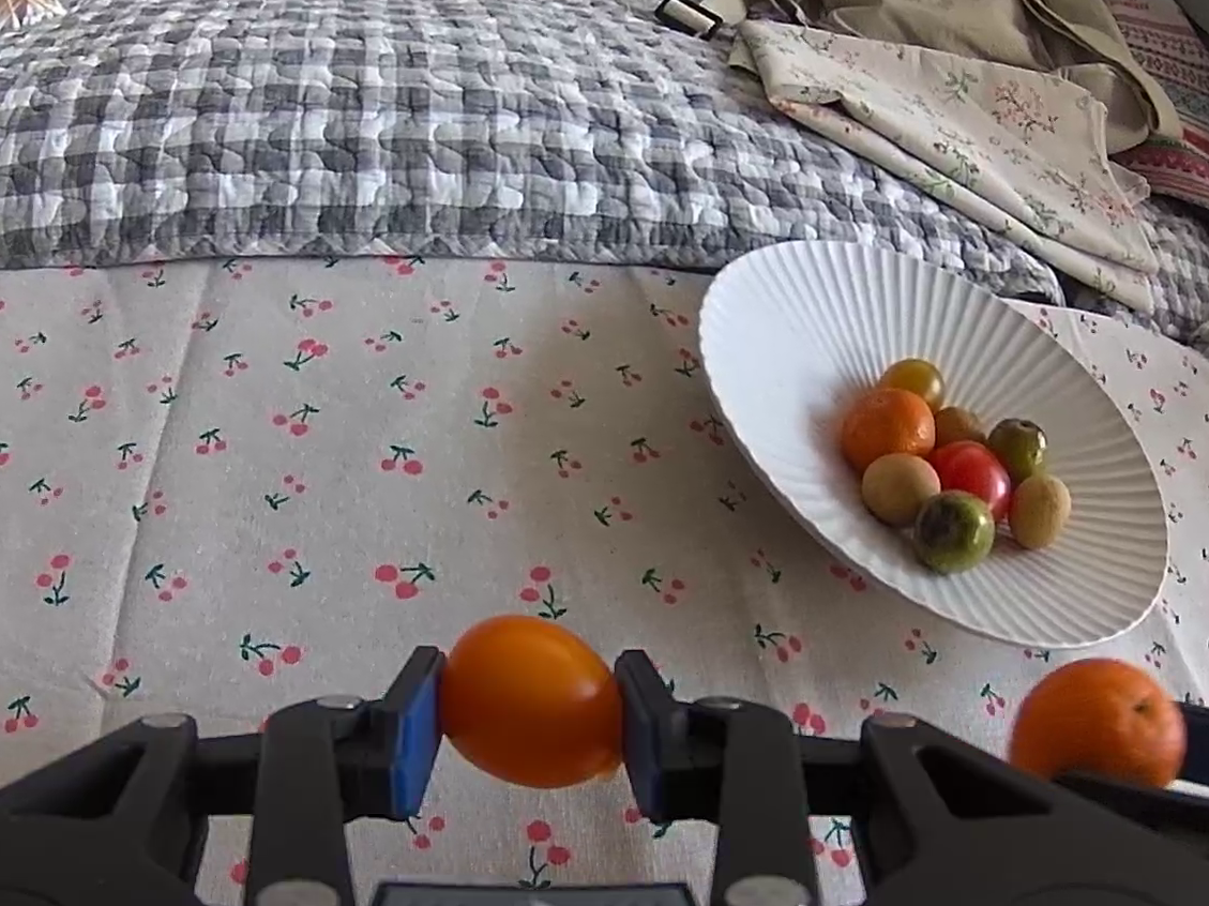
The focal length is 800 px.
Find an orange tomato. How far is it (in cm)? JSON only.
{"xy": [527, 703], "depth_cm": 13.1}
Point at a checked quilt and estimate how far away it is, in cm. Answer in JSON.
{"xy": [286, 114], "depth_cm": 32.9}
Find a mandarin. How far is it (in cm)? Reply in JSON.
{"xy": [1100, 724], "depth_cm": 12.9}
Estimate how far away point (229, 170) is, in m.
0.32
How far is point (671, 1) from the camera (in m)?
0.53
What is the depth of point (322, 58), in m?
0.35
